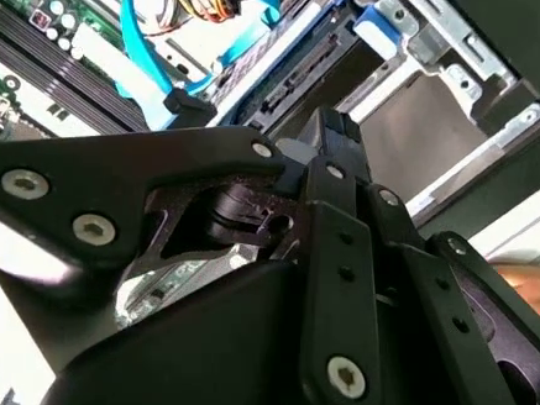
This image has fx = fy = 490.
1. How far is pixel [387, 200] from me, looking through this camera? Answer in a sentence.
Pixel [387, 200] appears at a camera distance of 12.5 centimeters.
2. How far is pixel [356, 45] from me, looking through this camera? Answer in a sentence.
Pixel [356, 45] appears at a camera distance of 17.2 centimeters.
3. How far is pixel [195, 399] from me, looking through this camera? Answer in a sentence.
Pixel [195, 399] appears at a camera distance of 6.2 centimeters.
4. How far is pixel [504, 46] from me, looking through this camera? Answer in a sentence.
Pixel [504, 46] appears at a camera distance of 15.0 centimeters.
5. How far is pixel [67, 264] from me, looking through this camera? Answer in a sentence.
Pixel [67, 264] appears at a camera distance of 6.8 centimeters.
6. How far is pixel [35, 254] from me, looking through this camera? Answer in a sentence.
Pixel [35, 254] appears at a camera distance of 6.8 centimeters.
